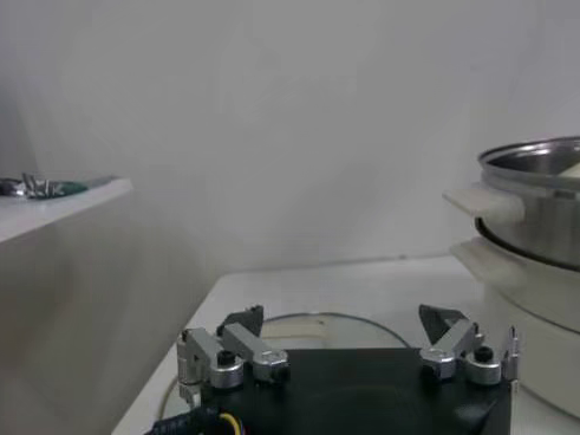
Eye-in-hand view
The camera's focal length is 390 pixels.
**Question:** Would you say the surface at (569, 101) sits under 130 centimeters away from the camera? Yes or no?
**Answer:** yes

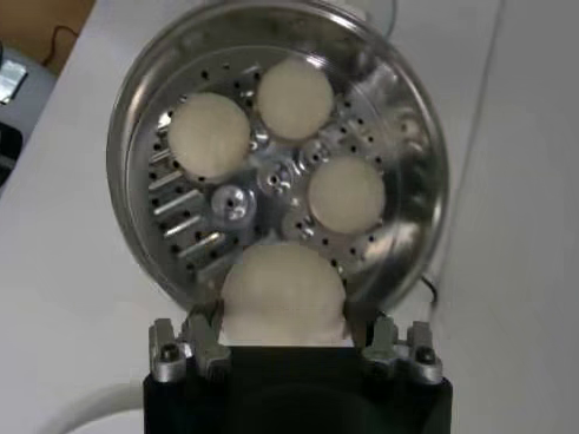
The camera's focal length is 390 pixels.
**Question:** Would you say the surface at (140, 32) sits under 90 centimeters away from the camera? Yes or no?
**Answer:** yes

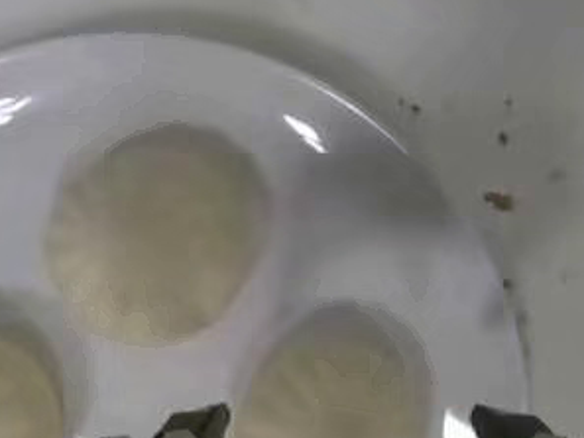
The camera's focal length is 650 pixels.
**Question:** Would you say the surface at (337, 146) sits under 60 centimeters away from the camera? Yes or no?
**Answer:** yes

